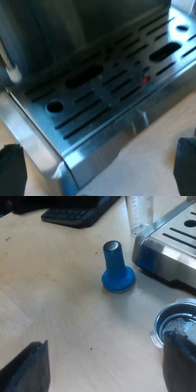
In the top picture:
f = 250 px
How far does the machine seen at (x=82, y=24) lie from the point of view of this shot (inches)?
12.4 in

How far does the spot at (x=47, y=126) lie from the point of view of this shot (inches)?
10.3 in

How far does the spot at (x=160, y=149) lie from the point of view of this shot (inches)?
12.1 in

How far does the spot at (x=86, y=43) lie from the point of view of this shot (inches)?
13.3 in

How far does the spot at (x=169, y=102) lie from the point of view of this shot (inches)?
12.1 in

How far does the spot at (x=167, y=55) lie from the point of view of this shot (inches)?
13.3 in

